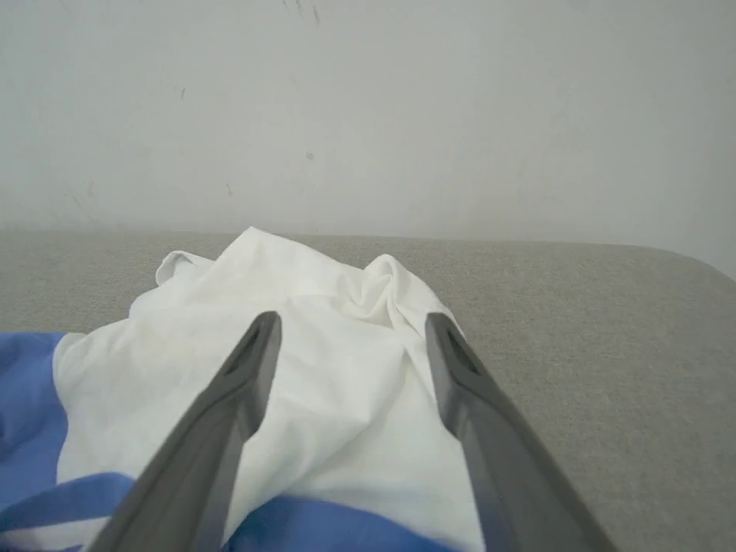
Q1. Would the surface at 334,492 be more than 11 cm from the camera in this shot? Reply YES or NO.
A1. YES

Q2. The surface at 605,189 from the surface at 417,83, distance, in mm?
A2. They're about 278 mm apart.

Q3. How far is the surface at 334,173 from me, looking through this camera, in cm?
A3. Close to 50.4 cm.

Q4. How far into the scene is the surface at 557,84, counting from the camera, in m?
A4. About 0.417 m.

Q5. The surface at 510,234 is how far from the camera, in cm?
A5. Roughly 54.1 cm.

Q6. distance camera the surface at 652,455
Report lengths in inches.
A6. Approximately 8.1 in.

